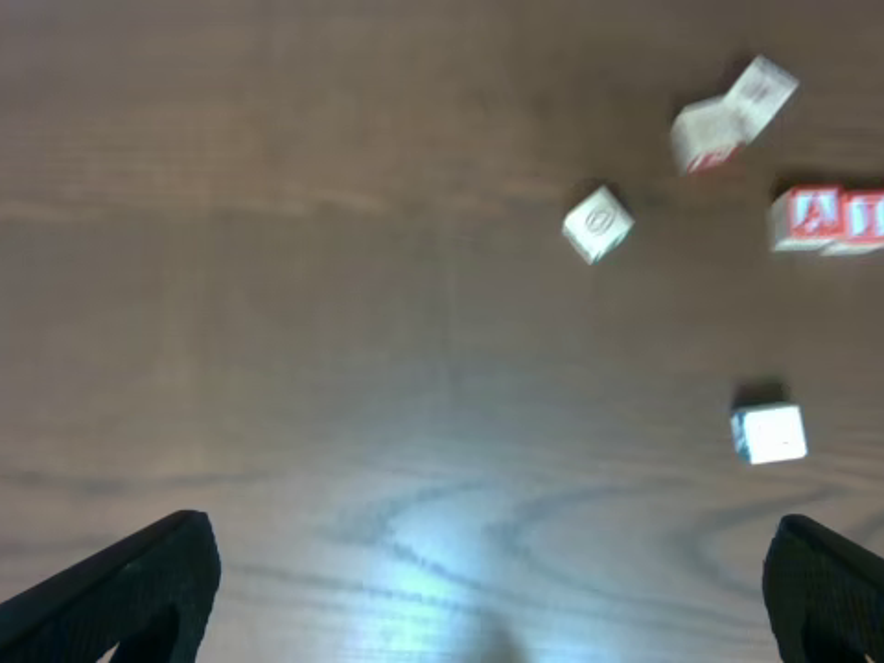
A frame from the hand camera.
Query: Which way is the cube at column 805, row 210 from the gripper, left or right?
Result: right
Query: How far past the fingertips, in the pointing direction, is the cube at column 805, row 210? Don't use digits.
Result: twenty-eight centimetres
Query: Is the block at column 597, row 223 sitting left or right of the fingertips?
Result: right
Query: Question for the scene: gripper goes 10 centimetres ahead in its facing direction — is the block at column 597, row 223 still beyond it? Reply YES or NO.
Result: YES
